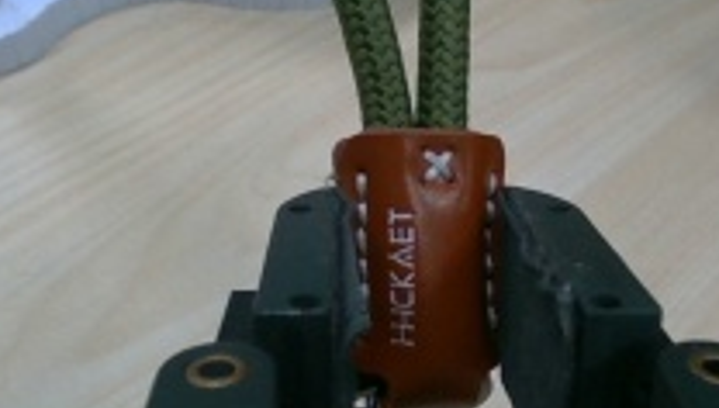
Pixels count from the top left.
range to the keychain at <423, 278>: 9.8 cm
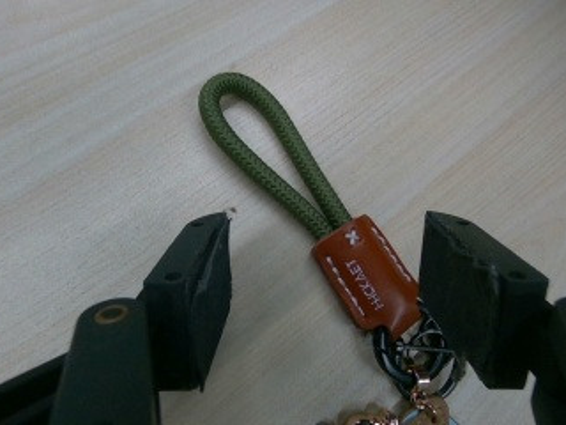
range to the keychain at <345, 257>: 12.2 cm
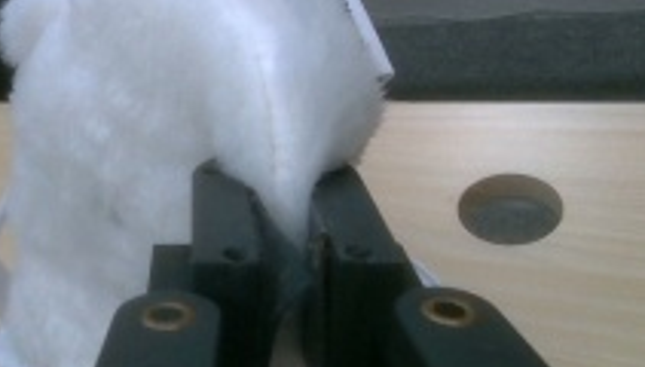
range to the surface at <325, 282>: 8.3 cm
